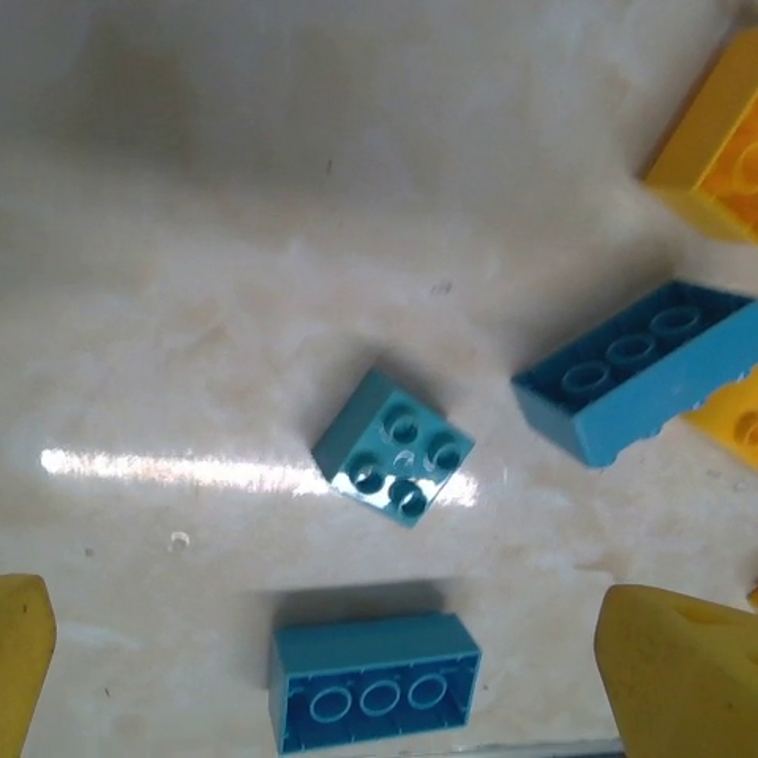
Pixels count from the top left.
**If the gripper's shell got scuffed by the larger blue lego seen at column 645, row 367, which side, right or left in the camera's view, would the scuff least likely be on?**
left

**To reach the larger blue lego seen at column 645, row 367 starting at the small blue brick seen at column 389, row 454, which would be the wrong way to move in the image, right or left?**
left

